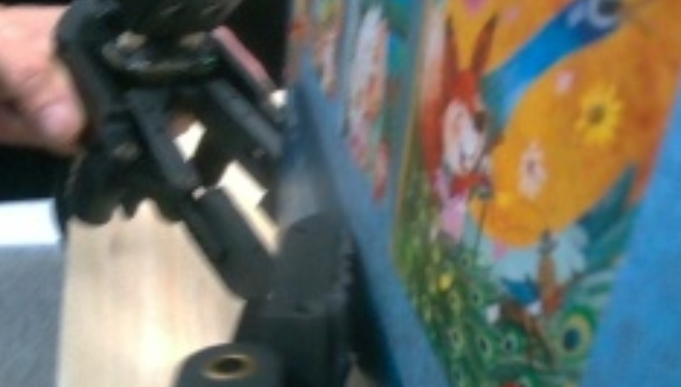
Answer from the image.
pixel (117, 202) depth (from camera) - 23.4 cm.
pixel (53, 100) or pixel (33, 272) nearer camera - Pixel (53, 100).
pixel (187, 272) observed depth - 32.1 cm.
